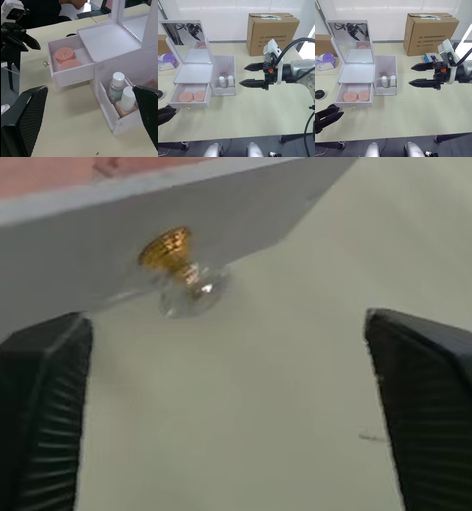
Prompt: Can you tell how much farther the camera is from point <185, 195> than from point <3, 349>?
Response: 6.1 cm.

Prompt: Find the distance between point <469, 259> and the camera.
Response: 41.6 cm.

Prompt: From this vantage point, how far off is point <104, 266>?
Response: 14.2 cm.

